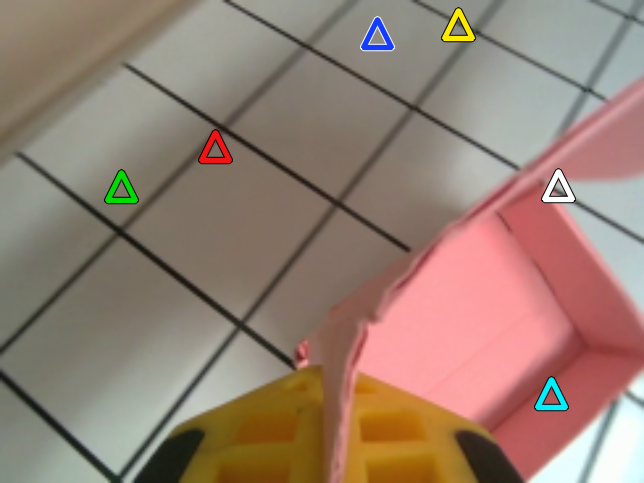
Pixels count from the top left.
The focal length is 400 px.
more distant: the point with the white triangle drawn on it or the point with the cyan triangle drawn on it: The point with the white triangle drawn on it
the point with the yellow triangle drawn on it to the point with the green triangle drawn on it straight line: 11.7 inches
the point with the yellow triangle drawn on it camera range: 13.1 inches
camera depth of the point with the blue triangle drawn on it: 12.7 inches
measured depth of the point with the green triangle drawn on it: 10.4 inches
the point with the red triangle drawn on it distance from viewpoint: 10.9 inches
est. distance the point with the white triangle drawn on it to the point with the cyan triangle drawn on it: 5.6 inches
